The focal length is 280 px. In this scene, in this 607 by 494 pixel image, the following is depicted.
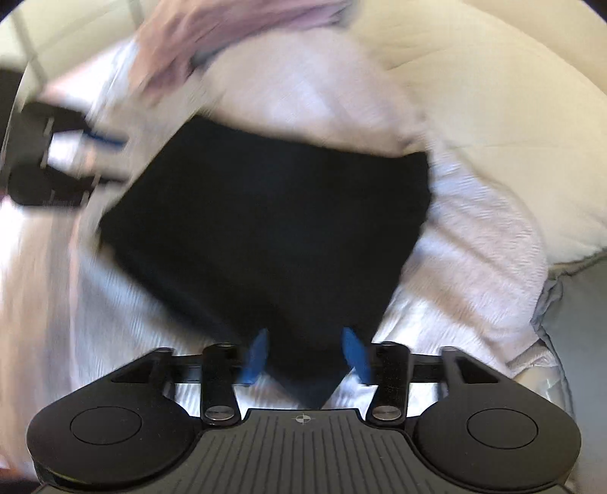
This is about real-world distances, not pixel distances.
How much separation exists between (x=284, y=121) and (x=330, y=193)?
0.551 feet

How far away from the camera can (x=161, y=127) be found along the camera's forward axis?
475mm

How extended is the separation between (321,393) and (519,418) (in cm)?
25.7

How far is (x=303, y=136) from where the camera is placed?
1.344ft

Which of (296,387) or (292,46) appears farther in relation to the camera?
(292,46)

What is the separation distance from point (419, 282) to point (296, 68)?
0.425 metres

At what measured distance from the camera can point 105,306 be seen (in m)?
0.329

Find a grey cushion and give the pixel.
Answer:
(580, 323)

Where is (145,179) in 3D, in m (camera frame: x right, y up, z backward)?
(-0.242, 0.136, -0.390)

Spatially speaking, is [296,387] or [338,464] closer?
[338,464]

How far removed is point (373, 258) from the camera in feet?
1.052

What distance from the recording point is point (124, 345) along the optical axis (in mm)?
297

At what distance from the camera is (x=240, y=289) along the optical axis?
31.6 centimetres

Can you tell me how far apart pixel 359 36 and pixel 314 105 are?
0.642ft

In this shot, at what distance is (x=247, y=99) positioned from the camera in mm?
441

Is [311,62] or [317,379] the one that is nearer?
[317,379]

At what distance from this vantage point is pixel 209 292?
314 millimetres

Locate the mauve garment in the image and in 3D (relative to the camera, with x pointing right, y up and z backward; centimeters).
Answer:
(227, 30), at (-14.0, 46.8, -41.0)

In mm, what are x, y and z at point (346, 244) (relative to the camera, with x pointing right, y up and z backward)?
(56, 24, -326)
